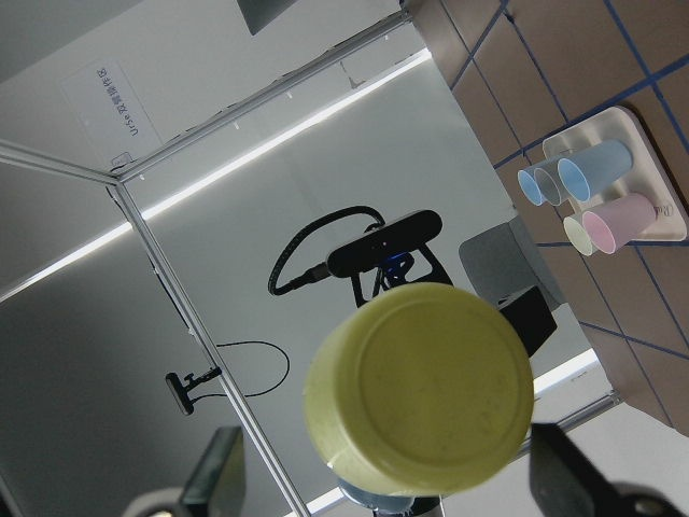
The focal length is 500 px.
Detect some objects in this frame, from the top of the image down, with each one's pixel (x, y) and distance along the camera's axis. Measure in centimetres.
blue plastic cup: [585, 173]; 74.1 cm
white plastic tray: [647, 177]; 73.7 cm
blue plastic cup: [528, 182]; 93.5 cm
pink plastic cup: [610, 225]; 75.3 cm

